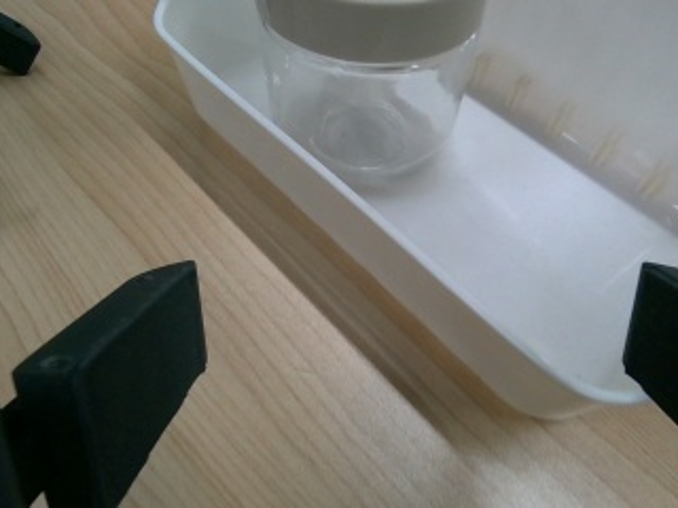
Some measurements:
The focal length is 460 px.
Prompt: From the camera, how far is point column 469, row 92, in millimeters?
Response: ~238 millimetres

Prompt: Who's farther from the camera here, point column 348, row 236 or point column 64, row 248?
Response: point column 64, row 248

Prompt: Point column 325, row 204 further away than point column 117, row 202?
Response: no

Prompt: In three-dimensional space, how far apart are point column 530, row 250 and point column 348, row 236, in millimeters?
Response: ~80 millimetres

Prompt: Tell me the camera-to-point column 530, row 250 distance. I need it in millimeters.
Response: ~186 millimetres

